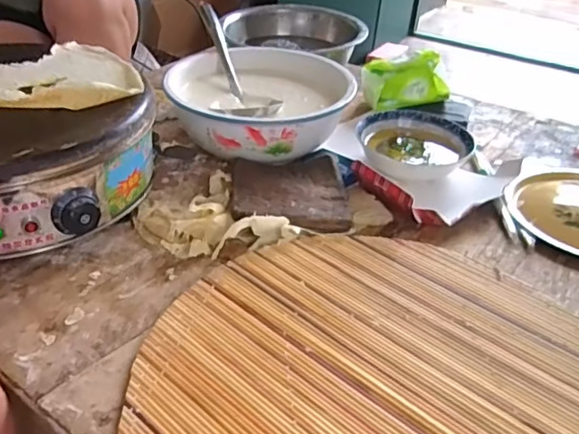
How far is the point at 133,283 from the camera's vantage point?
0.633 meters

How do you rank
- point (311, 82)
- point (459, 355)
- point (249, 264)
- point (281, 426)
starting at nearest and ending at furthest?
point (281, 426) → point (459, 355) → point (249, 264) → point (311, 82)

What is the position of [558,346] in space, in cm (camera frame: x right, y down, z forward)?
(25.8, 12.5, 57.0)

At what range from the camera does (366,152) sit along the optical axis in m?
0.872

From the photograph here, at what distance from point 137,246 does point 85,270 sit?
0.070 m

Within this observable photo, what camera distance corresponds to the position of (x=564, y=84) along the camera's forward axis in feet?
8.282

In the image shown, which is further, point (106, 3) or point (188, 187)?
point (106, 3)

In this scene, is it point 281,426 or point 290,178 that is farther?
point 290,178

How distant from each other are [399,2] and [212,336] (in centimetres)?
248.3

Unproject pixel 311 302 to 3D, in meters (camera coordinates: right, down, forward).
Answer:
(0.022, 0.090, 0.605)

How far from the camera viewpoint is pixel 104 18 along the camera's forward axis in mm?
1004

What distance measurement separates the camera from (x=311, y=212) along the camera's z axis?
710 mm

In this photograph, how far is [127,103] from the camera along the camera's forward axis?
678mm

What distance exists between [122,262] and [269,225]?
0.180 m

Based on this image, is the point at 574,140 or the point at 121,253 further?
the point at 574,140

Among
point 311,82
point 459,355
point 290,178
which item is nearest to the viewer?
point 459,355

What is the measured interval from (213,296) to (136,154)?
209mm

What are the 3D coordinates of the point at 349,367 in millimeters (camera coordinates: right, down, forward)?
(55, 141, 538)

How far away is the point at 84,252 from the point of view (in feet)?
2.199

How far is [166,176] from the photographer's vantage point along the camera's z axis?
0.828 meters

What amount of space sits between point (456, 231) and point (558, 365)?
0.756ft

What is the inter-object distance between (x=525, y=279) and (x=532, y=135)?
0.399 metres

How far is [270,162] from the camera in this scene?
0.825m
